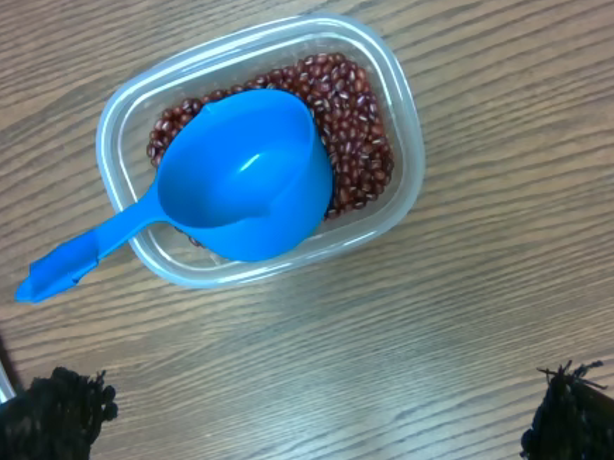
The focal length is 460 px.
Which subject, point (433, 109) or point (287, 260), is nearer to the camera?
point (287, 260)

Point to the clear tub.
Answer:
(397, 134)

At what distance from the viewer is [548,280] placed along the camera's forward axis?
1.006 feet

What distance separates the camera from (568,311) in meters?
0.309

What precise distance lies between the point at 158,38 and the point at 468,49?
19.6 cm

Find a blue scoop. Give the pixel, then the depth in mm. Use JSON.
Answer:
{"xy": [247, 176], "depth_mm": 270}

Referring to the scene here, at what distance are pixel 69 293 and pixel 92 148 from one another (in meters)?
0.104

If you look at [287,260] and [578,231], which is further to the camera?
[578,231]

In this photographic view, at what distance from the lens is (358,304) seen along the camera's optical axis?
0.317 metres

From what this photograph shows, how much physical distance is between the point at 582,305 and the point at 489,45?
0.187m

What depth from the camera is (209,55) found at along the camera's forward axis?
22.8 cm

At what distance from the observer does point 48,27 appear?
29.5cm

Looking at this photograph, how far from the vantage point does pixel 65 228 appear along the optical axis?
318mm

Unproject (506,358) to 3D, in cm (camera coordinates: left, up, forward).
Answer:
(-14.2, -9.1, 31.8)

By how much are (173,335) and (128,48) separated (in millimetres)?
196

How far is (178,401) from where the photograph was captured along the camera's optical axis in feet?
1.108

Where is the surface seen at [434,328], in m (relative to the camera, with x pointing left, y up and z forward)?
(-0.090, -0.069, 0.317)

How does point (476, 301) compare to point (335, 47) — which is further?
point (476, 301)

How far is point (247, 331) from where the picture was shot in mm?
325
